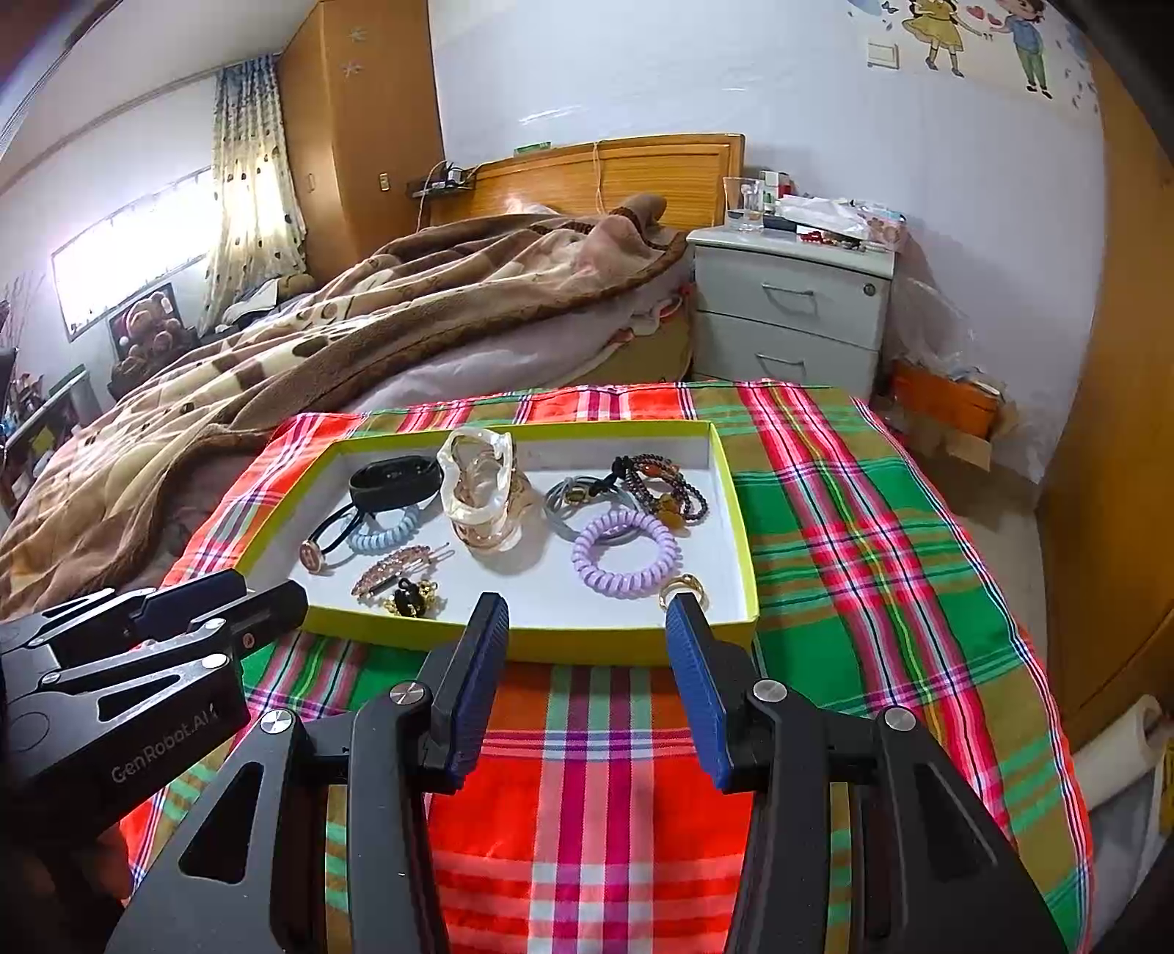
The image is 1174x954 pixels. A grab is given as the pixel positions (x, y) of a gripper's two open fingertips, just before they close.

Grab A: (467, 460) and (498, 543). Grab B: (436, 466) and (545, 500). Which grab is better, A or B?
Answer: B

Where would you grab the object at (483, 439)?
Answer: [[427, 490], [541, 495]]

